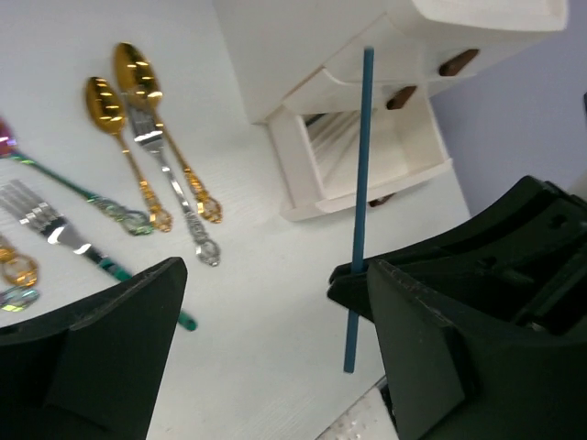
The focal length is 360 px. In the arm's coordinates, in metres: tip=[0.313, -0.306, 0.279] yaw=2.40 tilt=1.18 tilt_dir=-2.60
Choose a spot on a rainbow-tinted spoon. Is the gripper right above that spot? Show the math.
Rainbow-tinted spoon: at (135, 222)
Going straight down, the gripper lands at: (140, 285)
Error right in the picture ≈ -0.012 m
Error up in the picture ≈ 0.064 m
Picture right, in the arm's axes = (cos(yaw), sin(yaw)) = (cos(2.40), sin(2.40)) = (-0.737, 0.675)
Picture up, in the arm's axes = (-sin(yaw), cos(yaw)) = (-0.675, -0.737)
Move = error right · picture right + error up · picture up = -0.012 · (-0.737, 0.675) + 0.064 · (-0.675, -0.737) = (-0.034, -0.055) m
Target = tip + move = (0.313, -0.306) + (-0.034, -0.055) = (0.279, -0.361) m
Length of the move = √((-0.034)² + (-0.055)²) = 0.065 m
Lined up (within 0.02 m)? 0.065 ≥ 0.02, so no
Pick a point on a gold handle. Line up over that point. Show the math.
Gold handle: at (160, 217)
Going straight down, the gripper lands at: (140, 285)
Error right in the picture ≈ 0.012 m
Error up in the picture ≈ 0.071 m
Picture right, in the arm's axes = (cos(yaw), sin(yaw)) = (cos(2.40), sin(2.40)) = (-0.737, 0.675)
Picture up, in the arm's axes = (-sin(yaw), cos(yaw)) = (-0.675, -0.737)
Move = error right · picture right + error up · picture up = 0.012 · (-0.737, 0.675) + 0.071 · (-0.675, -0.737) = (-0.057, -0.044) m
Target = tip + move = (0.313, -0.306) + (-0.057, -0.044) = (0.256, -0.350) m
Length of the move = √((-0.057)² + (-0.044)²) = 0.072 m
Lined up before moving (within 0.02 m)? 0.072 ≥ 0.02, so no
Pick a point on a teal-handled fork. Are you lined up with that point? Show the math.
Teal-handled fork: at (19, 201)
Going straight down, the gripper lands at: (140, 285)
Error right in the picture ≈ -0.108 m
Error up in the picture ≈ 0.071 m
Picture right, in the arm's axes = (cos(yaw), sin(yaw)) = (cos(2.40), sin(2.40)) = (-0.737, 0.675)
Picture up, in the arm's axes = (-sin(yaw), cos(yaw)) = (-0.675, -0.737)
Move = error right · picture right + error up · picture up = -0.108 · (-0.737, 0.675) + 0.071 · (-0.675, -0.737) = (0.032, -0.125) m
Target = tip + move = (0.313, -0.306) + (0.032, -0.125) = (0.345, -0.431) m
Length of the move = √(0.032² + (-0.125)²) = 0.129 m
Lined up (within 0.02 m)? 0.129 ≥ 0.02, so no
